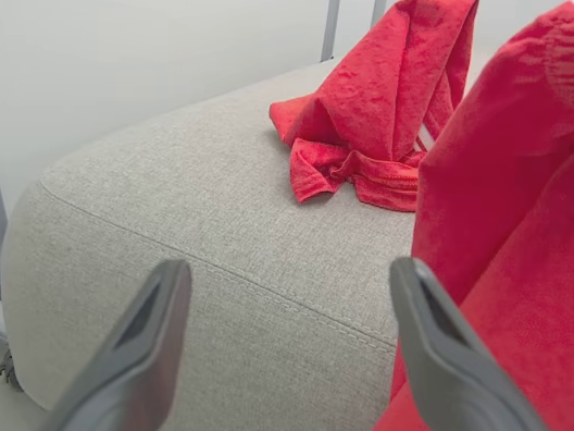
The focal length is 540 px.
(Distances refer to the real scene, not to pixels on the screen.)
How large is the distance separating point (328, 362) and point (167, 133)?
291mm

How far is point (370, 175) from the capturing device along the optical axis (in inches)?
15.67

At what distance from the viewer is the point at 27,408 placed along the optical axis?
64.6 cm

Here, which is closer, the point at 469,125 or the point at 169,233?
the point at 469,125

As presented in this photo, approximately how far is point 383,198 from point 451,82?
10.3cm

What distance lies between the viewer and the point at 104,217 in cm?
41.6

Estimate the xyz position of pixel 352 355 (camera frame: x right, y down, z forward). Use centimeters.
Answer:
(4.1, 8.5, 31.8)

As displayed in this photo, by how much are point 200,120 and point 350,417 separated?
1.129ft

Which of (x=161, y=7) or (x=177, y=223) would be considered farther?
(x=161, y=7)

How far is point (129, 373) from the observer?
7.6 centimetres

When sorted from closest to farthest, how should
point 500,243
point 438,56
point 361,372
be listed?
1. point 500,243
2. point 361,372
3. point 438,56

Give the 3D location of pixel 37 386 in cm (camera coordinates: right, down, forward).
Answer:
(-23.6, 16.3, 50.5)

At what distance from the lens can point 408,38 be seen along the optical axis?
399 millimetres

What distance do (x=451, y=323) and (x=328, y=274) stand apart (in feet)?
0.876

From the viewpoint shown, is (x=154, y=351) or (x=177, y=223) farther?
(x=177, y=223)

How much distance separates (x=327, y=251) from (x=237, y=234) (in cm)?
6.6

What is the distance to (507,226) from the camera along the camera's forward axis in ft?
0.636

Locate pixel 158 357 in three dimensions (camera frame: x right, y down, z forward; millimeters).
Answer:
(-19, 22, 80)

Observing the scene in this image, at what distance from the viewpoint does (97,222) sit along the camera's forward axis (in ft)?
1.367

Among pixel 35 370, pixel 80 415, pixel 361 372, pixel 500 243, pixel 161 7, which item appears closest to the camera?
pixel 80 415

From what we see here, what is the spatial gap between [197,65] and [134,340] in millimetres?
1030

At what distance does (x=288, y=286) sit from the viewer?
346 mm

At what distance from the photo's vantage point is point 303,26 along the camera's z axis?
4.512 feet
